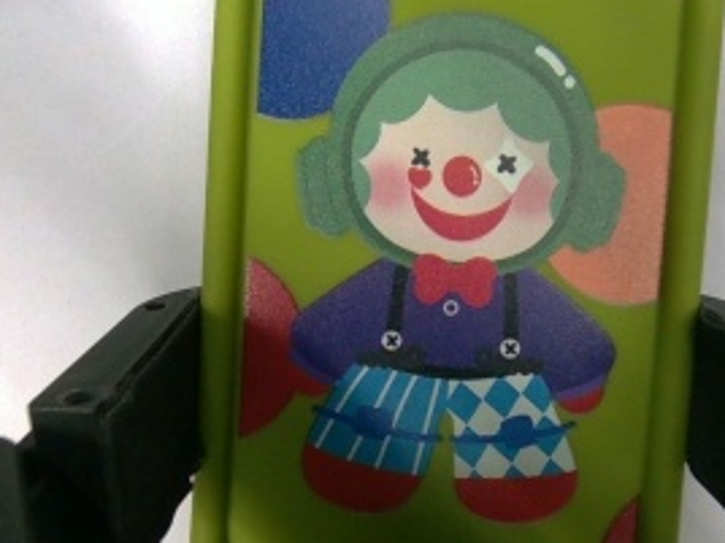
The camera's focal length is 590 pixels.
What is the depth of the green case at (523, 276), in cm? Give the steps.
Real span ≈ 6.4 cm
Opposite edges: (207, 262), (699, 284)
Span in the image = √((699 − 207)² + (284 − 262)²) = 492 px
Depth = focal length × real span ÷ span in the image = 590 × 6.4 ÷ 492 = 7.7 cm
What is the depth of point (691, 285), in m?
0.076
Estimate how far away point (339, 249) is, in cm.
7.7
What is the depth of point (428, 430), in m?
0.077
